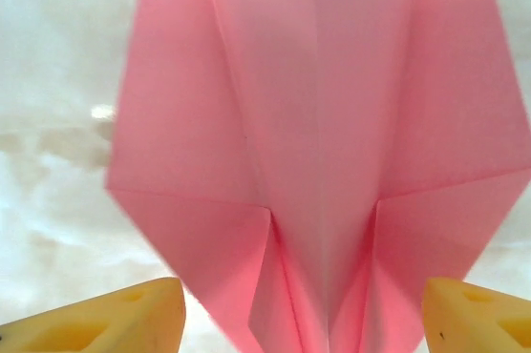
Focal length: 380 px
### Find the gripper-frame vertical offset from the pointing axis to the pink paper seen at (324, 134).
It's 0.025 m up.

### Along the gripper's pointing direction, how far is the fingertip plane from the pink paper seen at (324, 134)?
Roughly 0.044 m ahead of the tips.

